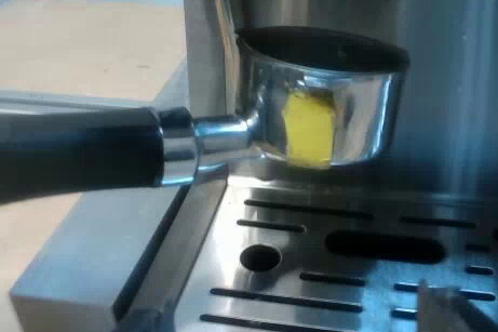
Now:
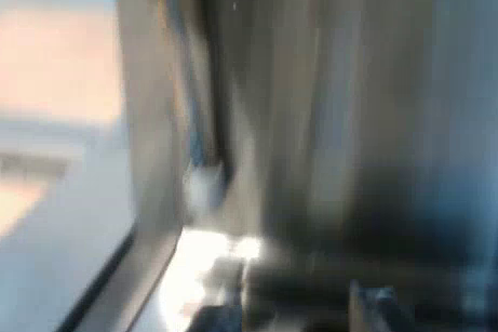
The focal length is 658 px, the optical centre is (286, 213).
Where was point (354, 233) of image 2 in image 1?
[358, 167]
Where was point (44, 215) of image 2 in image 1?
hidden
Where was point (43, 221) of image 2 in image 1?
hidden
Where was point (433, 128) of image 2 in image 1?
[413, 90]
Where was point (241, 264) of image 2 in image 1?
[276, 193]
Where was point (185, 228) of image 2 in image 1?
[233, 170]
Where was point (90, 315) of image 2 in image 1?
[170, 232]
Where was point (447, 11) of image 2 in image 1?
[421, 11]
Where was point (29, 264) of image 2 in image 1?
[116, 201]
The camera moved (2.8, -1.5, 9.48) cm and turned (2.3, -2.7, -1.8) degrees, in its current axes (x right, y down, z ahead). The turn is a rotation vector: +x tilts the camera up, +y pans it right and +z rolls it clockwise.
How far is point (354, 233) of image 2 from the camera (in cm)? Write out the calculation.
In image 1: (358, 167)
Lens distortion: small
Without the rotation = (358, 167) rotated by (-2.3, 2.7, 1.8) degrees = (390, 196)
Disparity in y = 196 − 233 = -37 px
Pixels from centre = 196 − 213 = -17 px
Depth = (focal length × move down − pixels from centre × move ahead) / disparity = (658 × (-1.5) − (-17) × 9.48) / (-37) = (-987 − (-161.16)) / (-37) = -825.84 / (-37) = 22.3 cm
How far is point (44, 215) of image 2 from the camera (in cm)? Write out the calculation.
In image 1: hidden, so can't triangulate
Depth ≈ 29.2 cm
